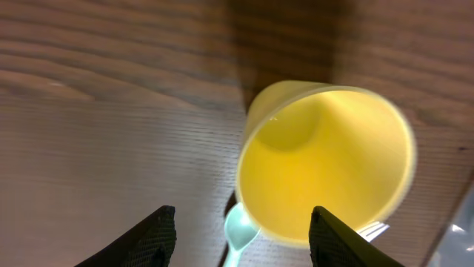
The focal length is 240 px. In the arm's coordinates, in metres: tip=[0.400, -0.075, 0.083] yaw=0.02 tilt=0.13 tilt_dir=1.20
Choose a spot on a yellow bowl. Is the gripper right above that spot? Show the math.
Yellow bowl: pixel (328, 156)
Where the gripper would land: (234, 200)
Error right in the image ≈ 0.064 m
Error up in the image ≈ -0.002 m
Image right, in the arm's axes = (cos(yaw), sin(yaw)) = (cos(0.02), sin(0.02)) = (1.000, 0.020)
Image up, in the arm's axes = (-sin(yaw), cos(yaw)) = (-0.020, 1.000)
Move = error right × image right + error up × image up = 0.064 × (1.000, 0.020) + (-0.002) × (-0.020, 1.000) = (0.064, -0.001) m
Goal = tip + move = (0.400, -0.075) + (0.064, -0.001) = (0.464, -0.076) m
Distance to move = √(0.064² + (-0.001)²) = 0.064 m
Lined up (within 0.02 m)? 0.064 ≥ 0.02, so no
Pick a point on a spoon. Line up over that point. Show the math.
Spoon: pixel (241, 231)
Where the gripper would land: (234, 200)
Error right in the image ≈ 0.009 m
Error up in the image ≈ -0.085 m
Image right, in the arm's axes = (cos(yaw), sin(yaw)) = (cos(0.02), sin(0.02)) = (1.000, 0.020)
Image up, in the arm's axes = (-sin(yaw), cos(yaw)) = (-0.020, 1.000)
Move = error right × image right + error up × image up = 0.009 × (1.000, 0.020) + (-0.085) × (-0.020, 1.000) = (0.011, -0.085) m
Goal = tip + move = (0.400, -0.075) + (0.011, -0.085) = (0.411, -0.160) m
Distance to move = √(0.011² + (-0.085)²) = 0.086 m
Already lined up (within 0.02 m)? 0.086 ≥ 0.02, so no
